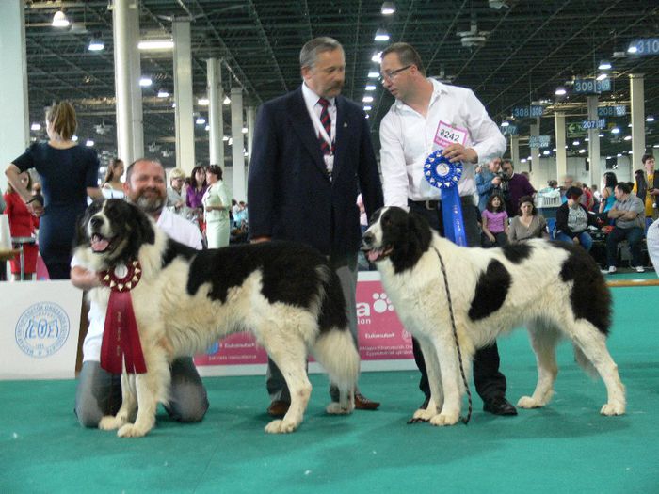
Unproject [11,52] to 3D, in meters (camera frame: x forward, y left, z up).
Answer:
(10.98, 4.40, 2.70)

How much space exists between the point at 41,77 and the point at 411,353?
30919 mm

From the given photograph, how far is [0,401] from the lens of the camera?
216 inches

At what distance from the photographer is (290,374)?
14.2ft

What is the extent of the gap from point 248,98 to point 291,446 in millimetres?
34402

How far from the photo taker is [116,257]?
4262mm

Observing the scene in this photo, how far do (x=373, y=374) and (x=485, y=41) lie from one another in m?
22.2

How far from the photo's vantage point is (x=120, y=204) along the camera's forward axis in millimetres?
4211

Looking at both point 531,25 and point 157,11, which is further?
point 531,25

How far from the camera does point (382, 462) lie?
360cm

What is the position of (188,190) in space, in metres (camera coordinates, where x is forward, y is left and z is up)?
(14.07, 2.50, 1.00)

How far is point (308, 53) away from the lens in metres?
4.62

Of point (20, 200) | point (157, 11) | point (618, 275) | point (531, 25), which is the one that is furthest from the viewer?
point (531, 25)

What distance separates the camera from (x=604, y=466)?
11.3ft

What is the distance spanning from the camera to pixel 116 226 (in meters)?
4.20

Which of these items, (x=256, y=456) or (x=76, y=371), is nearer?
(x=256, y=456)

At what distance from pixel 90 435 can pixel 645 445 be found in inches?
114

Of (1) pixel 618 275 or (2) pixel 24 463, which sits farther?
(1) pixel 618 275

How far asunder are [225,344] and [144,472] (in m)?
2.94

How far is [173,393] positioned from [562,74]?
3307 cm

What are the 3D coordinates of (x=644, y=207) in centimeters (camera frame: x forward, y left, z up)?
(1530, -608, 76)

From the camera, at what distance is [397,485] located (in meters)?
3.24

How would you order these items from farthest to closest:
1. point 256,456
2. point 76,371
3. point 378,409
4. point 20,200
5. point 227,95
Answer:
1. point 227,95
2. point 20,200
3. point 76,371
4. point 378,409
5. point 256,456
